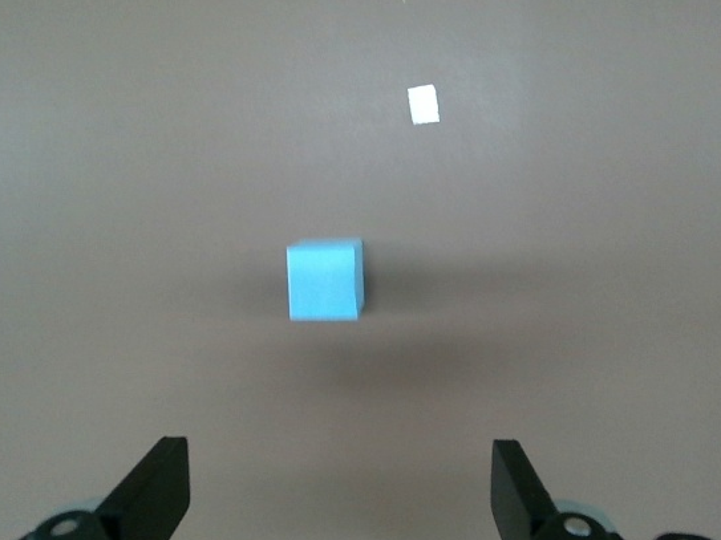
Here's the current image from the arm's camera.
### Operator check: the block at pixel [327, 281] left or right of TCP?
left

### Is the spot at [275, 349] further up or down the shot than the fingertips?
up

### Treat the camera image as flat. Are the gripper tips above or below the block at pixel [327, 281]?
below

